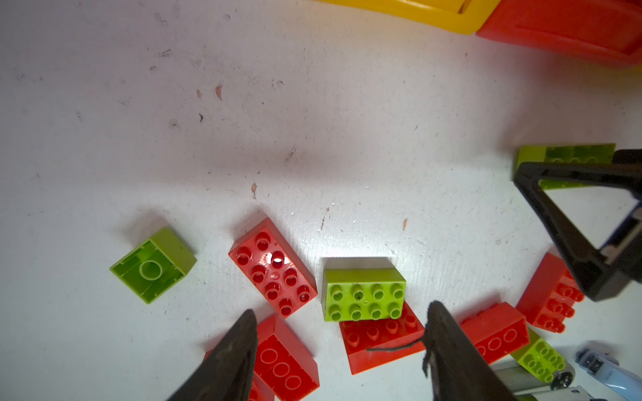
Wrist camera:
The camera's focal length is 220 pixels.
the studs-up red brick at 261,254 from gripper fingertips = 7.5 cm
wrist-cam gripper alignment to the yellow bin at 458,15 = 7.7 cm right, 11.6 cm up
the green brick at 157,265 fingertip range = 11.7 cm
